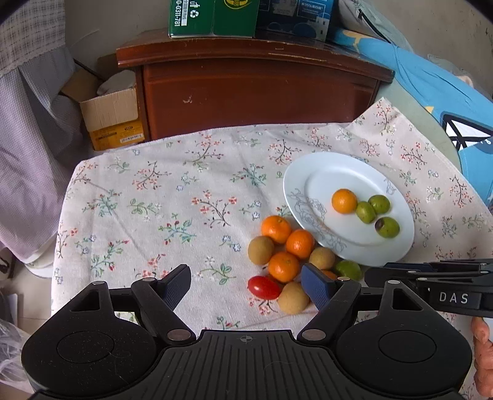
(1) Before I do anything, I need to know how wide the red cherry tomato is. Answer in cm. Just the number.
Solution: 2.0
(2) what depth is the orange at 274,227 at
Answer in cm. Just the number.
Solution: 23.6
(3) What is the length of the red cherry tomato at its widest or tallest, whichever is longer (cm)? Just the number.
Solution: 3.1
